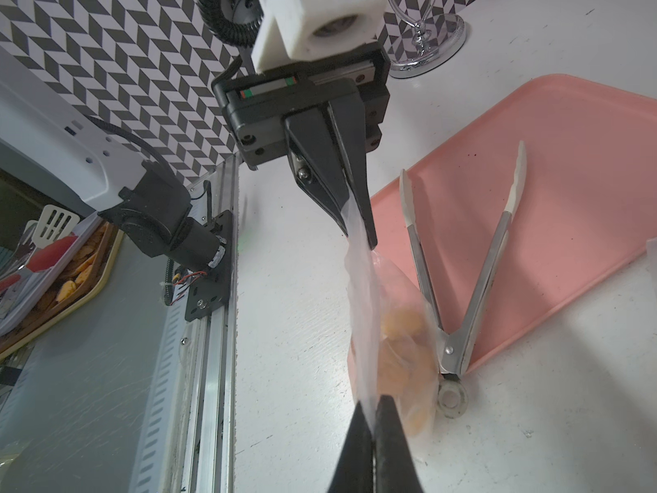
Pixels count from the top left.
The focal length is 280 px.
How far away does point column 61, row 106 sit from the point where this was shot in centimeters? About 30.8 cm
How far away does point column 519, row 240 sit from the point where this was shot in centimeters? About 23.3 cm
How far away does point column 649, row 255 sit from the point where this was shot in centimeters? About 17.8 cm
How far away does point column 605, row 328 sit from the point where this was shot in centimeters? About 17.1 cm
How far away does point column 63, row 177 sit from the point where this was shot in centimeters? About 32.2 cm
